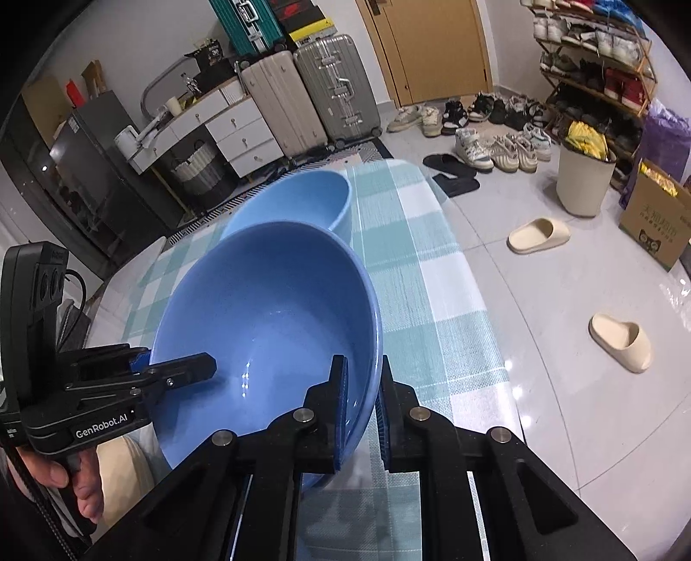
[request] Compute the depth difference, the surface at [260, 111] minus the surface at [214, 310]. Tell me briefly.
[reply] The surface at [260, 111] is 1.007 m farther back.
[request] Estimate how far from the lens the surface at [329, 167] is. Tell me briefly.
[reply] Its depth is about 1.370 m.
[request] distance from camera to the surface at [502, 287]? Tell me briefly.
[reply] About 0.701 m.
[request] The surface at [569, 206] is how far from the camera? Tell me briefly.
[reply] Looks like 0.725 m.
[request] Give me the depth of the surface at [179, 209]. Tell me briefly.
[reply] Maybe 1.711 m.
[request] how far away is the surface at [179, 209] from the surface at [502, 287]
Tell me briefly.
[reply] Just about 2.239 m.
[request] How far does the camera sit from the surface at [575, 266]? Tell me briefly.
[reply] 0.646 m, roughly.
